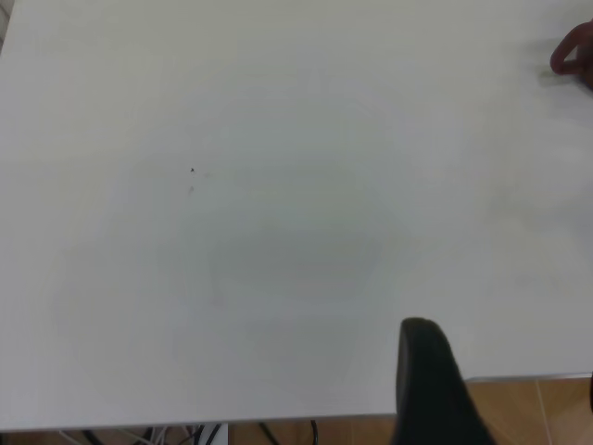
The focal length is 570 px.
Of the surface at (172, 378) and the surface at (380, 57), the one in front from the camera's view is the surface at (172, 378).
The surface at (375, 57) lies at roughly 58.5 centimeters from the camera.
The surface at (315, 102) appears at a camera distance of 56.2 centimeters.
